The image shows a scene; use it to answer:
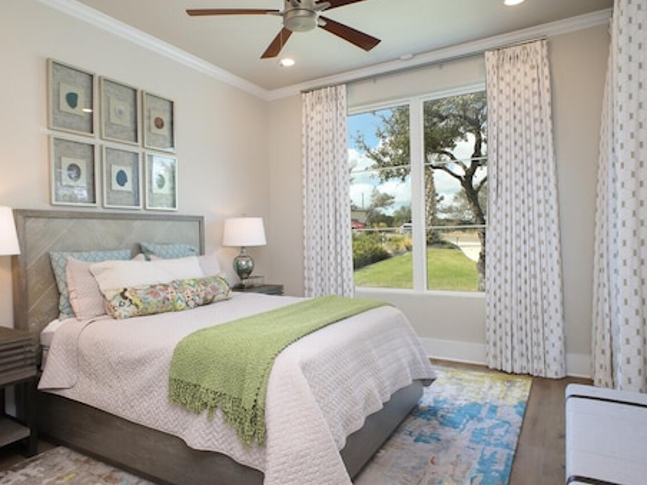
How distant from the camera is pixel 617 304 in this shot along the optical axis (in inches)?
103

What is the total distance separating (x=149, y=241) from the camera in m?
3.64

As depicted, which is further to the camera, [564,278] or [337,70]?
[337,70]

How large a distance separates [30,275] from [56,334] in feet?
1.61

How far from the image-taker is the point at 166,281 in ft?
10.3

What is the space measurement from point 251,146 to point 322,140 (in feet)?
2.82

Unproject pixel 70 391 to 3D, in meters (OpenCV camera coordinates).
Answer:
(-1.46, 0.86, 2.42)

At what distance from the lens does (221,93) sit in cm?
449

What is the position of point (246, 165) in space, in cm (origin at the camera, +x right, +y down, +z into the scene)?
(-88, -89, 486)

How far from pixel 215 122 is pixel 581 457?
4066mm

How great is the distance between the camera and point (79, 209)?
318 centimetres

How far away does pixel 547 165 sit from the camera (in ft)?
12.0

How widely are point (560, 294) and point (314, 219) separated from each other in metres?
2.51

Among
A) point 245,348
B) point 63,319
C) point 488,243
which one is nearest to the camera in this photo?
point 245,348

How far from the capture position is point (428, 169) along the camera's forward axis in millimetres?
4391

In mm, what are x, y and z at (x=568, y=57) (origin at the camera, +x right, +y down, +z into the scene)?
(2081, -1570, 3650)

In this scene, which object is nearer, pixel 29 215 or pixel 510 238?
pixel 29 215

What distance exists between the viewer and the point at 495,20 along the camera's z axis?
3557 millimetres

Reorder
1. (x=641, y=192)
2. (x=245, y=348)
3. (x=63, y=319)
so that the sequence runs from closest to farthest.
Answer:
(x=245, y=348) → (x=641, y=192) → (x=63, y=319)

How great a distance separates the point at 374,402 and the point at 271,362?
2.33 feet

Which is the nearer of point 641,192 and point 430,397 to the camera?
point 641,192

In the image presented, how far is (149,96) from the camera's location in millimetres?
3687

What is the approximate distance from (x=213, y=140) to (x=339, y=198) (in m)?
1.46
